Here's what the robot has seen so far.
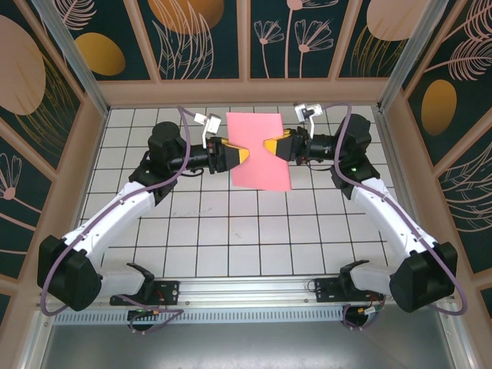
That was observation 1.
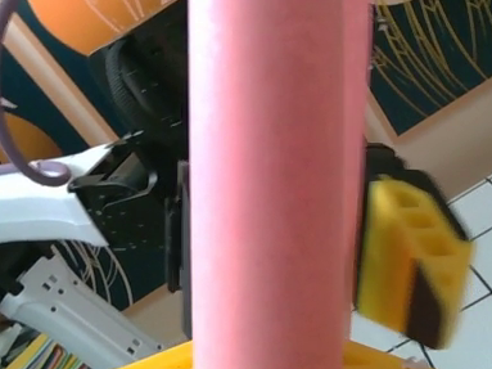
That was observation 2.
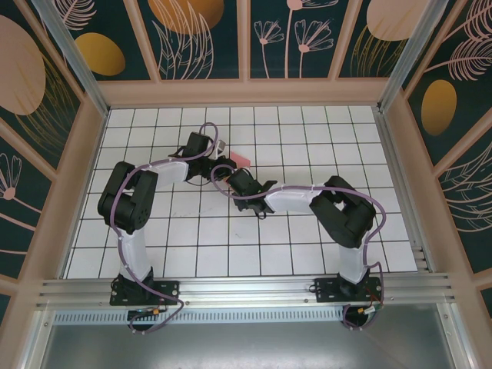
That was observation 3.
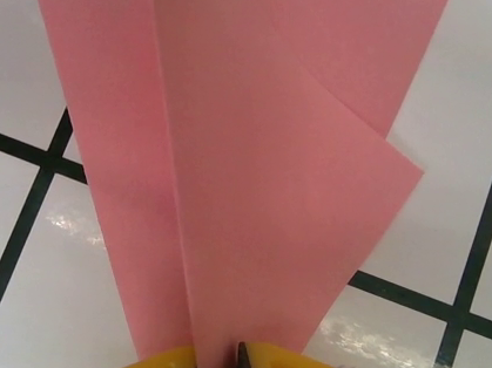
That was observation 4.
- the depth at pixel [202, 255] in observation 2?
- I'd estimate 56 millimetres.
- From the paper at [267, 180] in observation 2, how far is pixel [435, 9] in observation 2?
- My estimate is 751 millimetres.
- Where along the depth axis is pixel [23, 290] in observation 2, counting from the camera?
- The camera is 473 millimetres from pixel [23, 290] in observation 2.
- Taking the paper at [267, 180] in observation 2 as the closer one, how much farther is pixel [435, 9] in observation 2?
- 656 millimetres farther.
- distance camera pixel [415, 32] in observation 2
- About 720 millimetres from the camera.
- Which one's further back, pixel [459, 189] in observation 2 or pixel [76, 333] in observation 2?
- pixel [459, 189] in observation 2
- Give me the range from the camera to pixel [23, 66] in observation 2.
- 722 millimetres from the camera.
